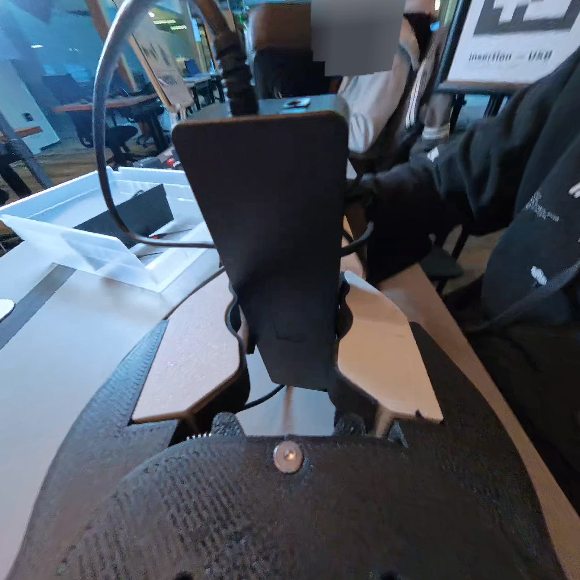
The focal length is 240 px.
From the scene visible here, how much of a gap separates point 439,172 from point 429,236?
9.6cm

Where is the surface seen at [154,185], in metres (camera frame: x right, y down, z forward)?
(-0.269, -0.207, 0.482)

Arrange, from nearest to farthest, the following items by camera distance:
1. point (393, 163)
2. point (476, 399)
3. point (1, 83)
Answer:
point (476, 399)
point (393, 163)
point (1, 83)

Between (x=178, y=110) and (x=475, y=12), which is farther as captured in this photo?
(x=178, y=110)

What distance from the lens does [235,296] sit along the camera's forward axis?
0.343 feet

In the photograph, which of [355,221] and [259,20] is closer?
[259,20]

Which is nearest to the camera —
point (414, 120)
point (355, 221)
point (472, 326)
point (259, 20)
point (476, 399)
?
point (476, 399)

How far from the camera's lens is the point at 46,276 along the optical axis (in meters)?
0.414

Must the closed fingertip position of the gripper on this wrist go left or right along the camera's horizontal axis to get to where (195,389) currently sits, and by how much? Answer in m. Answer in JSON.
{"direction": "left", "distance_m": 0.026}

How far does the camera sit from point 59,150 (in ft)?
14.315

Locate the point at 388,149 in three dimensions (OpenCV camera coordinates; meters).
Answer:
(0.357, -0.508, 0.883)

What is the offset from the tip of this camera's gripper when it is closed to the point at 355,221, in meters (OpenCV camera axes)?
(0.046, -0.039, 0.026)

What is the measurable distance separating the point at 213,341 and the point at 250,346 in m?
0.057

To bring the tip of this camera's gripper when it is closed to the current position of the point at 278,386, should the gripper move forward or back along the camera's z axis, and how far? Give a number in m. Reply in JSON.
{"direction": "forward", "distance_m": 0.095}

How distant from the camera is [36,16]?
0.483 m

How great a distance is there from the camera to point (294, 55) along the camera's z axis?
0.379ft

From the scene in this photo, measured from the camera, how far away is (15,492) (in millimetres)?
198

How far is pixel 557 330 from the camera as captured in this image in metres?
0.202

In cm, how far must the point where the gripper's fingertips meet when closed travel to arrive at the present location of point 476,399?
10.1

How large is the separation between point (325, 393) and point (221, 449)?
203 millimetres

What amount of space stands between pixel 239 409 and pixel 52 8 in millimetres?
841

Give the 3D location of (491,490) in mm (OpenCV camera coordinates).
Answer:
(40, 40, 49)

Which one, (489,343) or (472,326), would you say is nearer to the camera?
(489,343)

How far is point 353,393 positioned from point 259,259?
0.177 feet

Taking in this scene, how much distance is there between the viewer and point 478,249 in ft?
4.877

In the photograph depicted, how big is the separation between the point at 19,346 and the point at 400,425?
1.466 feet

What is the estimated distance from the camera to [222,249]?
0.089m
